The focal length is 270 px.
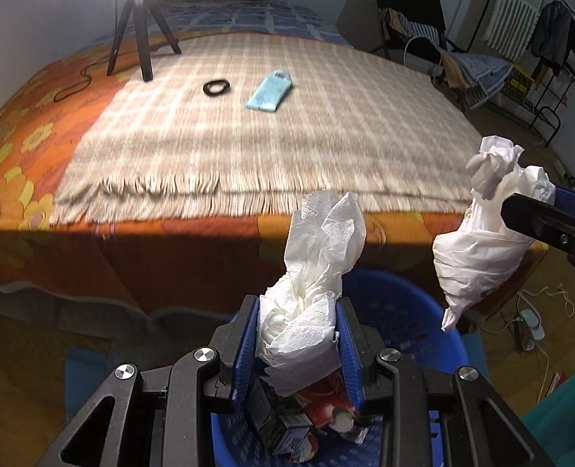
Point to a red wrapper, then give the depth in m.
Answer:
(329, 401), 0.315 m

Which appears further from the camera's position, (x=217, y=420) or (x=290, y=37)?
(x=290, y=37)

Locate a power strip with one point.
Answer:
(533, 323)

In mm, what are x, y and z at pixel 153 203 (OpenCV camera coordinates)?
(-113, -26, 205)

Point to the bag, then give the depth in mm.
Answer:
(481, 249), 117 mm

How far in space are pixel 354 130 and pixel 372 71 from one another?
0.297 m

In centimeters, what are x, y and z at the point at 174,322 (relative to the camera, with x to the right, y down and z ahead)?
(-20.5, 16.0, 43.7)

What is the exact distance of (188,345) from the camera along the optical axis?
1.381 ft

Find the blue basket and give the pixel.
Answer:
(420, 310)

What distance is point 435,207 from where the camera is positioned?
0.848 feet

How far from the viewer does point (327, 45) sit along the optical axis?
1.680ft

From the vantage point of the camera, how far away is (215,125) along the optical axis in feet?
0.875

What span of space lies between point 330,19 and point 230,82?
1.762 meters

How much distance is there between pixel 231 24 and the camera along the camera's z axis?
712 mm

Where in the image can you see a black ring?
[217, 88]

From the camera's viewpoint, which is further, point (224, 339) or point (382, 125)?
point (382, 125)

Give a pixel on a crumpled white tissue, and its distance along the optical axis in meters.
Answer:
(316, 275), 0.119 meters

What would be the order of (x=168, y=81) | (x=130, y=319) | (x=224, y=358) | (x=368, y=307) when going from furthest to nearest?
(x=130, y=319)
(x=168, y=81)
(x=368, y=307)
(x=224, y=358)

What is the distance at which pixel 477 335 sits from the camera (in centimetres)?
49.7

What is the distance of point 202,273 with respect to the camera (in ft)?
0.781

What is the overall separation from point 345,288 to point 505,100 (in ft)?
9.389

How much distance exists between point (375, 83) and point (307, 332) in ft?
1.591

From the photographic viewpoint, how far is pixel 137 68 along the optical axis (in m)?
0.372
